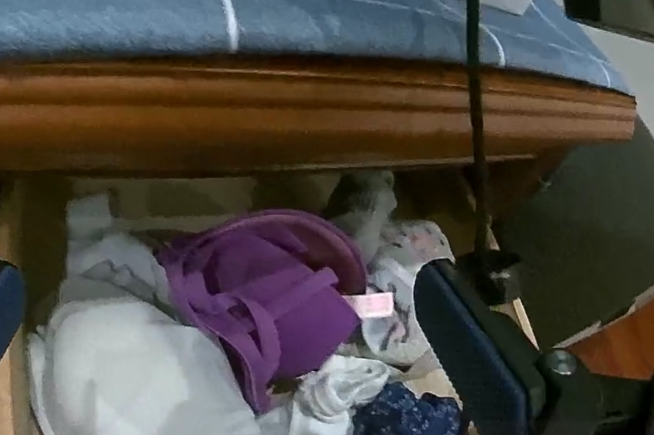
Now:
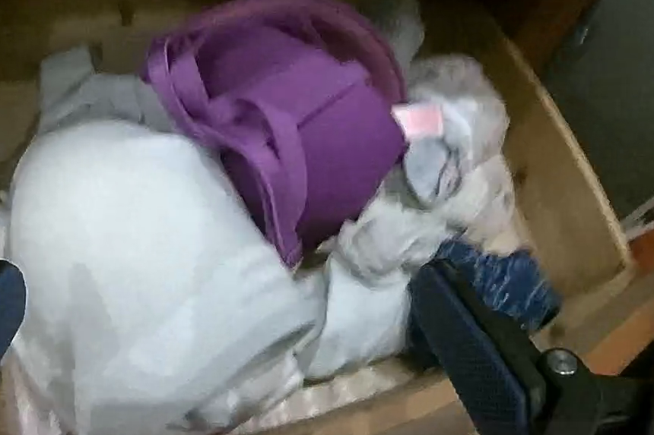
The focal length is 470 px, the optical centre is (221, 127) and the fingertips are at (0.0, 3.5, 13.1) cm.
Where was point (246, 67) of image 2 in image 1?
[241, 269]
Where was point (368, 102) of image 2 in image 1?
[332, 300]
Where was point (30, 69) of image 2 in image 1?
[57, 213]
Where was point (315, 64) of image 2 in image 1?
[294, 273]
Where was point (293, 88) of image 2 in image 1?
[275, 292]
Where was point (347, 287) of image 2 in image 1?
[304, 420]
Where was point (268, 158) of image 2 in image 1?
[250, 344]
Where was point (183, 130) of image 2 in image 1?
[188, 319]
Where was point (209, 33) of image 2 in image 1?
[215, 243]
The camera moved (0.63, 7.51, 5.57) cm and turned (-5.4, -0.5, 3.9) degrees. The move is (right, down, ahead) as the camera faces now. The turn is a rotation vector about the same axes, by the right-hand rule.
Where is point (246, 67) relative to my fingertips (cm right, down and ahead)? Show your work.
In image 1: (241, 269)
Lens distortion: small
Without the rotation = (241, 269) rotated by (5.4, 0.5, -3.9) degrees = (253, 220)
Shift in y = 220 - 67 = 153 px
Pixels from centre = 220 - 127 = 93 px
Depth = (focal length · move down - pixels from centre · move ahead) / shift = (470 · 7.51 - 93 · 5.57) / 153 = (3529.7 - 518.01) / 153 = 3011.69 / 153 = 19.7 cm
Right of the camera = (x - centre x) · depth / focal length = (246 - 221) · 19.7 / 470 = 1.0 cm
Down from the camera = (y - centre y) · depth / focal length = (67 - 127) · 19.7 / 470 = -2.5 cm
From the fingertips = (right, down, depth) - fingertips = (1.0, -2.5, 19.7) - (0.0, 3.5, 13.1) = (1.0, -6.0, 6.6) cm
Would closing now pinch that exact spot? no
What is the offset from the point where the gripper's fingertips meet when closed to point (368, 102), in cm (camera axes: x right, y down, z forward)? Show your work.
In image 1: (332, 300)
Lens distortion: too large to triangulate
Depth by eye ≈ 18.4 cm
Right of the camera ≈ 6.0 cm
Down from the camera ≈ -1.0 cm
From the fingertips = (right, down, depth) - fingertips = (6.0, -1.0, 18.4) - (0.0, 3.5, 13.1) = (6.0, -4.5, 5.3) cm
Would closing now pinch that exact spot? no
